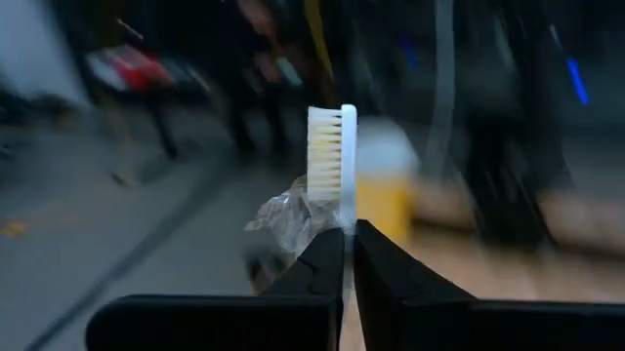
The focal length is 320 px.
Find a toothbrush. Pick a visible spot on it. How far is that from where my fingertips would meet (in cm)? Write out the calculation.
Where the fingertips would meet: pixel (344, 234), depth ≈ 11.0 cm
Toothbrush: pixel (330, 170), depth ≈ 9.7 cm
Ahead = object depth - fingertip depth = 9.7 - 11.0 = -1.3 cm
Right of the fingertips ≈ -0.5 cm
Down from the fingertips ≈ -2.2 cm
Straight-line distance = √(ahead² + right² + down²) = √((-1.3)² + (-0.5)² + (-2.2)²) = 2.6 cm
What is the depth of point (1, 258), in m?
1.825
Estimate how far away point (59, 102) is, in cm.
380.4
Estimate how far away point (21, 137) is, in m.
3.428
